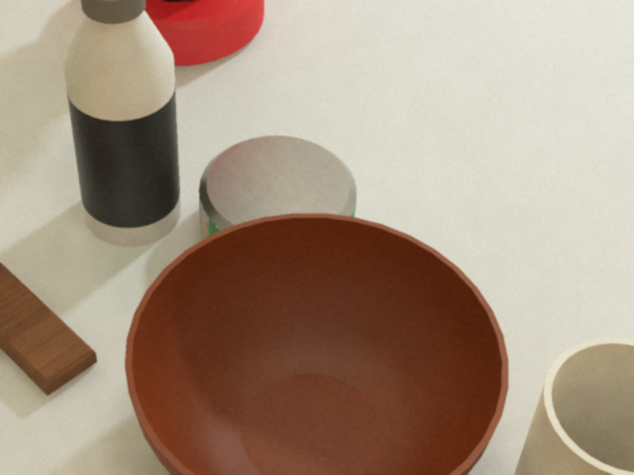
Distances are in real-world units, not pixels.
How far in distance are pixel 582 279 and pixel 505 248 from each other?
45 millimetres

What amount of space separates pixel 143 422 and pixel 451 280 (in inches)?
6.38

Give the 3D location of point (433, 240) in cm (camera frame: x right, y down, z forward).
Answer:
(6.5, 0.2, 64.7)

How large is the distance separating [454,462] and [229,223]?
0.17 metres

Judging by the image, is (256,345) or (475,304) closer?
(475,304)

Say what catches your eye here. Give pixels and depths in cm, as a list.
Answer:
- bowl (315, 354): 58.1 cm

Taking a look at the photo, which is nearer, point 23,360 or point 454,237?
point 23,360

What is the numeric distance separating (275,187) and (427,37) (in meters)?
0.21

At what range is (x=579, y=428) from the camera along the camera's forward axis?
1.750 feet

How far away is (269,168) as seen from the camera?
0.63 meters

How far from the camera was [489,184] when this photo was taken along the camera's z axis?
68.0 centimetres

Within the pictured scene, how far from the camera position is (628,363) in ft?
1.62

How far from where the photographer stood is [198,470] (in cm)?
51.7

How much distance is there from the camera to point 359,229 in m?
0.56

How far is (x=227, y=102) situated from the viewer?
2.355 feet

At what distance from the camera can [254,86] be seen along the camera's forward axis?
72.9cm

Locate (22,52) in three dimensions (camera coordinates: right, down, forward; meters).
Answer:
(-0.188, -0.118, 0.740)
